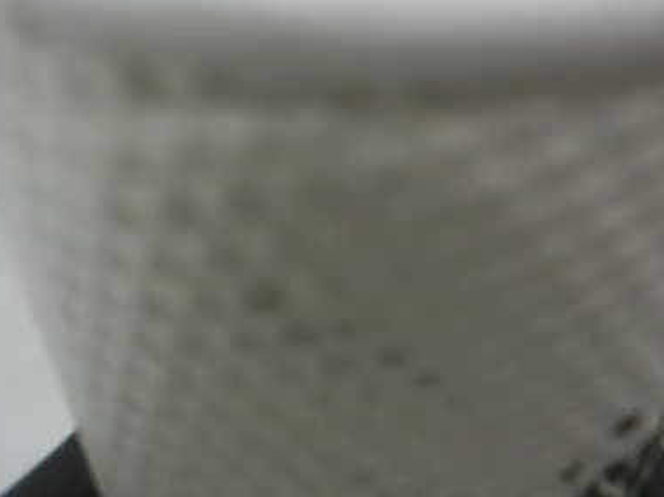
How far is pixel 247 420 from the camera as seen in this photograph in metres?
0.06

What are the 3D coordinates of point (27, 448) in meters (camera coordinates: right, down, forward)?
(-0.115, 0.075, 0.329)

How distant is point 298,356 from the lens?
0.192 feet

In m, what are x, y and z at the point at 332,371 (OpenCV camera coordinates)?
(0.000, 0.008, 0.059)

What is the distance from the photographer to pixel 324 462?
64 millimetres

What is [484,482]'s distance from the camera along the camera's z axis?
6.7 cm

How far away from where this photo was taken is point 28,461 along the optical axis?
324 millimetres

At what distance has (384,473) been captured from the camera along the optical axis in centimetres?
6.5

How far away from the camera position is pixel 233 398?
0.06 metres

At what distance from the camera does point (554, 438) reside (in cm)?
6.8

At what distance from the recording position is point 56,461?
0.323 feet

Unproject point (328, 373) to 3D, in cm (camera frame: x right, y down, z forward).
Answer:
(0.0, 0.9, 5.9)
